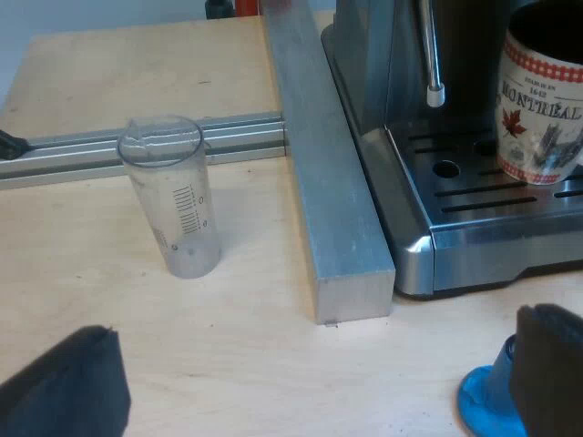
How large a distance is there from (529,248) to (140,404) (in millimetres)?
264

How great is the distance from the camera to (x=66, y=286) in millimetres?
404

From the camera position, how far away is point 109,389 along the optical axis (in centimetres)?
11.2

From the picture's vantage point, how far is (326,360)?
1.166 feet

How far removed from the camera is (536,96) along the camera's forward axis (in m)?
0.32

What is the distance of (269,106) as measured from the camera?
54.6 cm

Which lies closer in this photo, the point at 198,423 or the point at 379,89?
the point at 198,423

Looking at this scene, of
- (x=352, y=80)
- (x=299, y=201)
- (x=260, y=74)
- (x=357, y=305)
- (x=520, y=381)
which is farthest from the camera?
(x=260, y=74)

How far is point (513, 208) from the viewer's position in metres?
0.36

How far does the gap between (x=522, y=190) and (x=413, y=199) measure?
0.244 ft

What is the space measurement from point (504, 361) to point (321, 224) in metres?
0.14

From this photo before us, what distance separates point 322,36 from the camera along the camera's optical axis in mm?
531

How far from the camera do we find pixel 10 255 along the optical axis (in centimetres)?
42.6

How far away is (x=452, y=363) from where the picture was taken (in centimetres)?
35.2

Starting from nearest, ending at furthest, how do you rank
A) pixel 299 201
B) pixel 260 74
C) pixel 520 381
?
pixel 520 381 < pixel 299 201 < pixel 260 74

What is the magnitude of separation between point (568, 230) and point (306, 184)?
0.18 metres

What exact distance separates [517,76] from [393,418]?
214mm

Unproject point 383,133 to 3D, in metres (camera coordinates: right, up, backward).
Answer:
(0.065, 0.077, -0.428)

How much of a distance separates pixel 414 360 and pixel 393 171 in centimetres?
13.3

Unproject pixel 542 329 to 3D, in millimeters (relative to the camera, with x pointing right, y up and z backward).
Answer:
(46, -18, -104)

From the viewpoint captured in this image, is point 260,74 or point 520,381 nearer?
point 520,381

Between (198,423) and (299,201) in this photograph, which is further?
(299,201)

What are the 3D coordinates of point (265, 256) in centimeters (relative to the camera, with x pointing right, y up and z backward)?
(-2.5, -1.8, -41.7)
